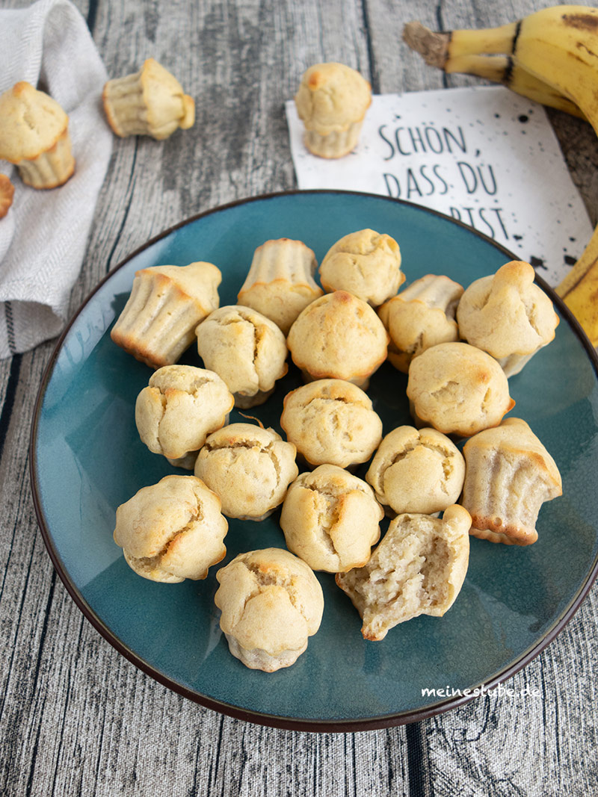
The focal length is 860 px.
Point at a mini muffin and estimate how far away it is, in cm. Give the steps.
Position in the image: (410, 571)
Edges: (361, 618), (468, 518)
Span in the image = √((468 − 361)² + (618 − 518)²) = 146 px
Real span ≈ 5.6 cm
Distance from the camera = focal length × real span ÷ span in the image = 860 × 5.6 ÷ 146 = 33.0 cm
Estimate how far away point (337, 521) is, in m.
0.320
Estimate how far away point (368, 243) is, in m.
0.376
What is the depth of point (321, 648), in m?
0.331
